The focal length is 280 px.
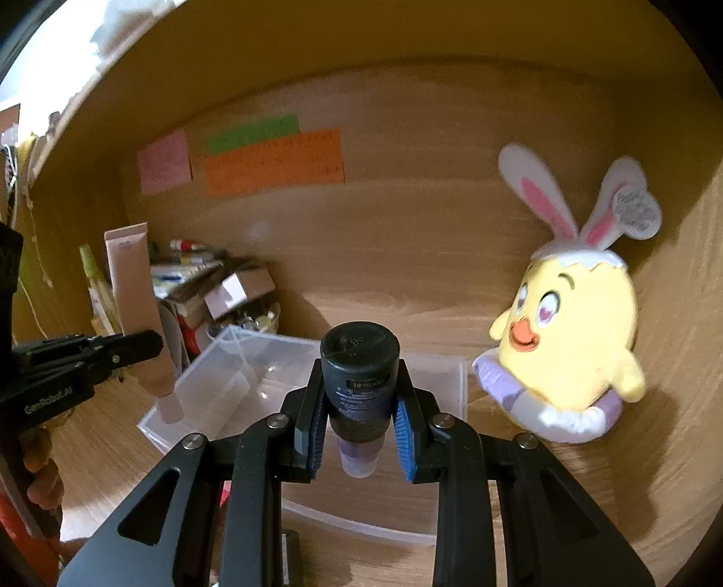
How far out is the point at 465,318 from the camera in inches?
13.27

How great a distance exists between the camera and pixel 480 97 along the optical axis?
205 millimetres

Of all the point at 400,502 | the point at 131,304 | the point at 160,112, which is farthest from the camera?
the point at 160,112

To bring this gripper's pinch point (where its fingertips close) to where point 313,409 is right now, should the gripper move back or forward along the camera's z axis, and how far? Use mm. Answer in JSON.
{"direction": "back", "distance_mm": 45}

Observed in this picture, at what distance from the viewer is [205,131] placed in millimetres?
295

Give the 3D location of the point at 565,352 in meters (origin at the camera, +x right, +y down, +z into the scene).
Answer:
(0.158, 0.040, 0.165)

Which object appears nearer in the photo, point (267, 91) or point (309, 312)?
point (267, 91)

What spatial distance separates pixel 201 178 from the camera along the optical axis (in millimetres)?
334

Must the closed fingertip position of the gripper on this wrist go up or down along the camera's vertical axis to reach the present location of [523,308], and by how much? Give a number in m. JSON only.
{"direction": "up", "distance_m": 0.029}

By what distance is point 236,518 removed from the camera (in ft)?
0.136

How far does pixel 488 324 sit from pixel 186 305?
1.293 feet

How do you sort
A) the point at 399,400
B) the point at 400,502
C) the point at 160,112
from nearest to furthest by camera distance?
the point at 399,400 < the point at 400,502 < the point at 160,112

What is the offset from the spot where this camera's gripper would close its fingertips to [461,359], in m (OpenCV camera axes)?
(0.093, 0.017, 0.106)

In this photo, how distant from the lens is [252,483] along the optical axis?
0.052 meters

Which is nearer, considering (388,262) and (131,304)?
(131,304)

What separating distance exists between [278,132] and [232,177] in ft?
0.302

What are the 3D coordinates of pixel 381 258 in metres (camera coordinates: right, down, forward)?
(0.030, -0.049, 0.329)

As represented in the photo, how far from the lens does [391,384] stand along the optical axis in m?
0.092

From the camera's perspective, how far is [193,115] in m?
0.276

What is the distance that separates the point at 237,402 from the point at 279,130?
32.6 cm

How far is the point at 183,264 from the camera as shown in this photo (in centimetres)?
34.1

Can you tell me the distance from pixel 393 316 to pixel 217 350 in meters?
0.221

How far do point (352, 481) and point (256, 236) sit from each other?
1.045 ft

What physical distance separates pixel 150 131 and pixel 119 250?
0.320 meters

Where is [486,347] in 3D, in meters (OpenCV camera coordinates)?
(0.176, 0.063, 0.344)

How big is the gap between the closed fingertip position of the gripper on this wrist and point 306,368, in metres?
0.175
